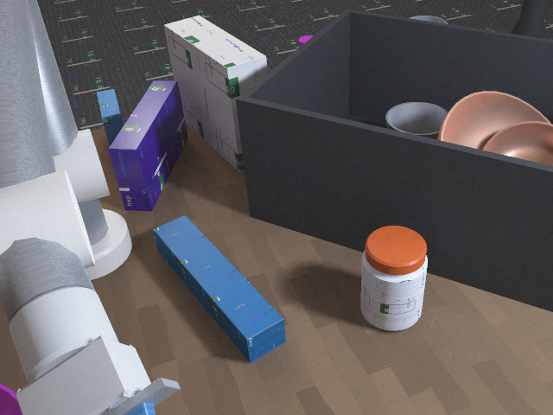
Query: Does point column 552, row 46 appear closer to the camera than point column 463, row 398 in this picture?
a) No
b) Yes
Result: a
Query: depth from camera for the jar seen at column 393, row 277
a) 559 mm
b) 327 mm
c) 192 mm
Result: a
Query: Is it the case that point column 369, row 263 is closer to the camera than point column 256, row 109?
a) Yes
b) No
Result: a
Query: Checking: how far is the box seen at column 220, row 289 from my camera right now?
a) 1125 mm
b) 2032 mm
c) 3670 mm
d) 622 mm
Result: d
